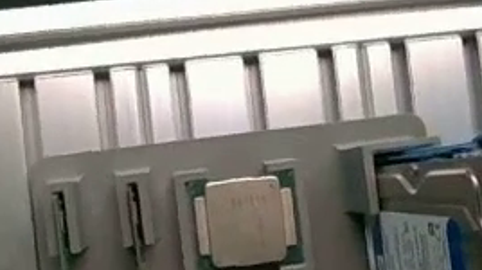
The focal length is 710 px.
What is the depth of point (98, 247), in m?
0.365
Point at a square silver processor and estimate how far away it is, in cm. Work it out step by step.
Pixel: (240, 216)
Edges: (239, 178), (248, 266)
Size in the image = √((248 − 239)² + (266 − 178)²) = 88 px
True size ≈ 4.4 cm
Distance = focal length × true size / size in the image = 710 × 4.4 / 88 = 35.5 cm
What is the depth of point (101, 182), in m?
0.367
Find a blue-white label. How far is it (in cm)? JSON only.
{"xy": [419, 252], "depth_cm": 29.0}
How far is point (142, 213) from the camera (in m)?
0.344
